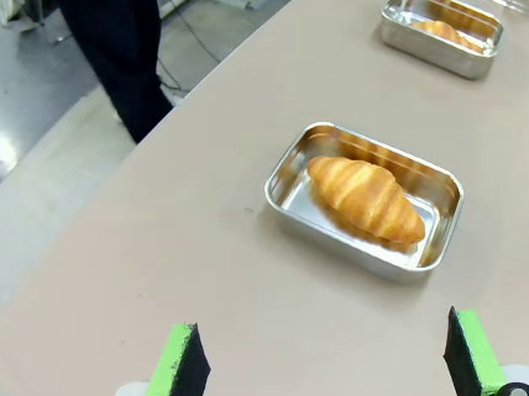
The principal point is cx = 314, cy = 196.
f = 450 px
Compute the position of the croissant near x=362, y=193 relative to the camera in centimetres. Axis convention: x right, y down, z forward. (4.9, -0.4, 45.6)
